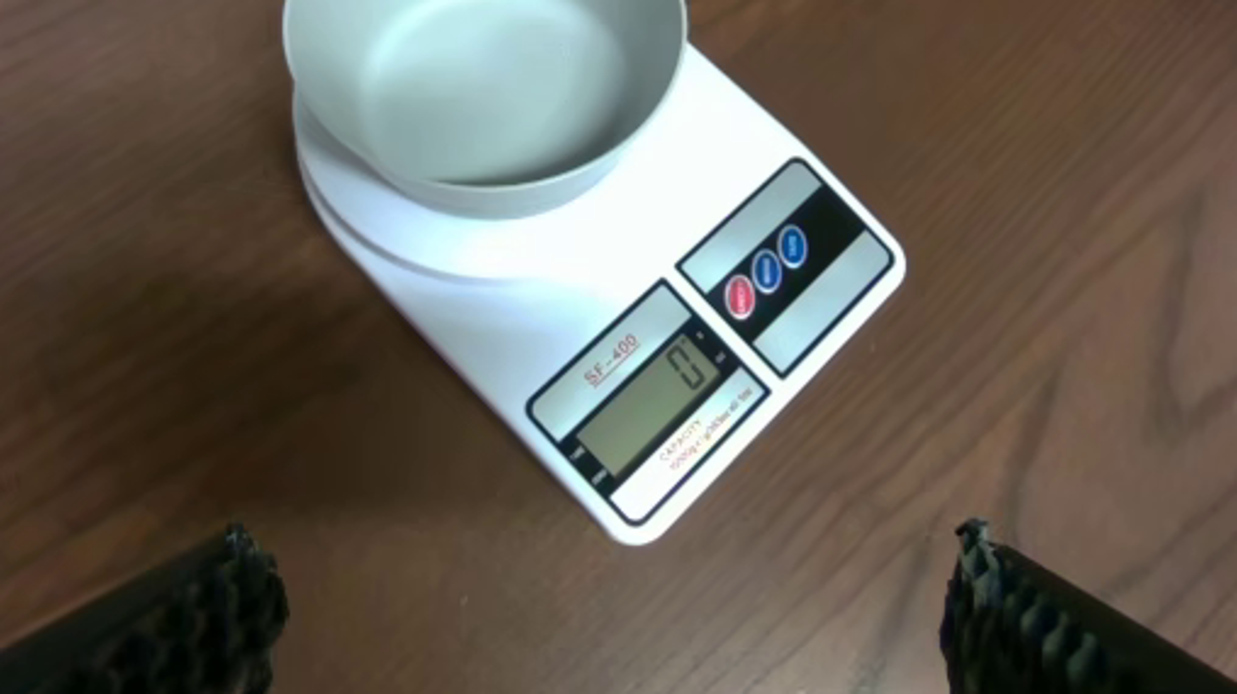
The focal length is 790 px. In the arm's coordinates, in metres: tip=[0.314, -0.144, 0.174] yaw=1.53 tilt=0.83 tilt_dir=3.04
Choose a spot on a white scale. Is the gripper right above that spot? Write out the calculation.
White scale: at (639, 315)
Going straight down, the gripper lands at: (578, 603)
Offset right in the picture ≈ 0.018 m
Offset up in the picture ≈ 0.094 m
Picture right, in the arm's axes = (cos(yaw), sin(yaw)) = (cos(1.53), sin(1.53)) = (0.041, 0.999)
Picture up, in the arm's axes = (-sin(yaw), cos(yaw)) = (-0.999, 0.041)
Move = offset right × picture right + offset up × picture up = 0.018 × (0.041, 0.999) + 0.094 × (-0.999, 0.041) = (-0.093, 0.022) m
Goal = tip + move = (0.314, -0.144) + (-0.093, 0.022) = (0.221, -0.122) m
Distance to move = √((-0.093)² + 0.022²) = 0.096 m
Lined up (within 0.02 m)? 0.096 ≥ 0.02, so no
